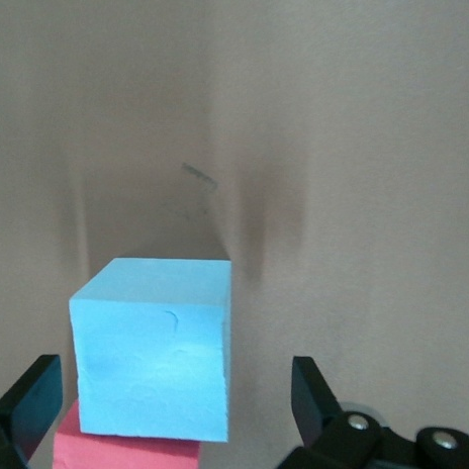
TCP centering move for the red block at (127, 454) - left: 1.7 centimetres, down: 2.1 centimetres
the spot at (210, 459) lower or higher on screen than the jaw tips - lower
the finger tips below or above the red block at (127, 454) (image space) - above
